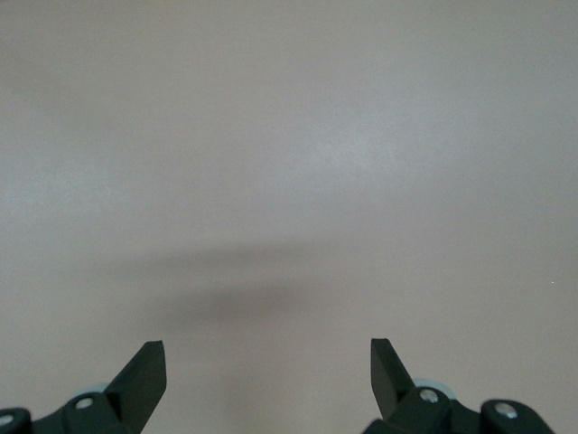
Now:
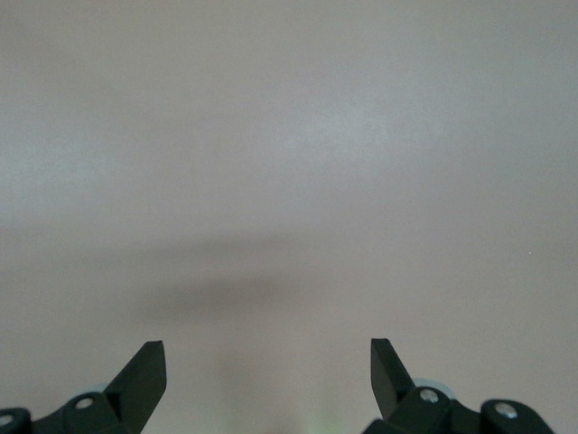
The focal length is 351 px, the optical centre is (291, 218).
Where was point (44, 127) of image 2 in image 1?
[51, 162]
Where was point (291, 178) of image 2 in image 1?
[297, 208]
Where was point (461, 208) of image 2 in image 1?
[476, 235]
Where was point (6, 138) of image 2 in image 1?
[14, 173]
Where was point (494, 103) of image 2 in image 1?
[506, 126]
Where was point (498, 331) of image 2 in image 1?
[520, 364]
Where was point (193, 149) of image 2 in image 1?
[198, 180]
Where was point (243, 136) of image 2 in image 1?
[248, 166]
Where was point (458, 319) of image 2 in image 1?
[476, 352]
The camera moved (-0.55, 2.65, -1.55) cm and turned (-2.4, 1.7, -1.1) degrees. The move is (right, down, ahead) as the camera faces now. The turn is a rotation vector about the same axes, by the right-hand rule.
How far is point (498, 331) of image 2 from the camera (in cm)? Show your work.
Match in image 1: (520, 364)
Lens distortion: small
With the camera's turn undone = (520, 364) rotated by (2.4, -1.7, 1.1) degrees = (499, 349)
Parallax in y = 349 - 331 = 18 px
Pixels from centre = 349 - 218 = 131 px
Depth = (focal length * move down - pixels from centre * move ahead) / parallax = (351 * 2.65 - 131 * (-1.55)) / 18 = (930.15 - (-203.05)) / 18 = 1133.2 / 18 = 63.0 cm
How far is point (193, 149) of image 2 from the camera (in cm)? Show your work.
Match in image 1: (198, 180)
Lens distortion: small
With the camera's turn undone = (198, 180) rotated by (2.4, -1.7, 1.1) degrees = (187, 163)
Parallax in y = 163 - 149 = 14 px
Pixels from centre = 163 - 218 = -55 px
Depth = (focal length * move down - pixels from centre * move ahead) / parallax = (351 * 2.65 - (-55) * (-1.55)) / 14 = (930.15 - 85.25) / 14 = 844.9 / 14 = 60.4 cm
